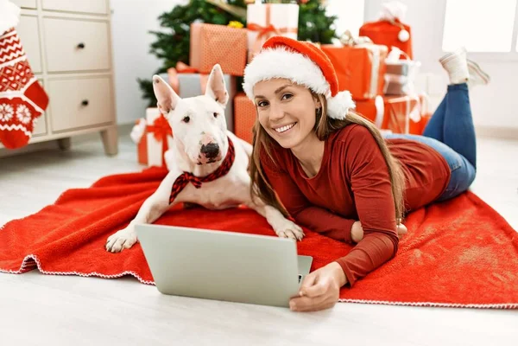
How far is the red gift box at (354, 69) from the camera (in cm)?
232.8
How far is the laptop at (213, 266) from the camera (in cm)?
102.3
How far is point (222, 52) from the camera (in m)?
2.41
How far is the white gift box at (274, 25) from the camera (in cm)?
236.3
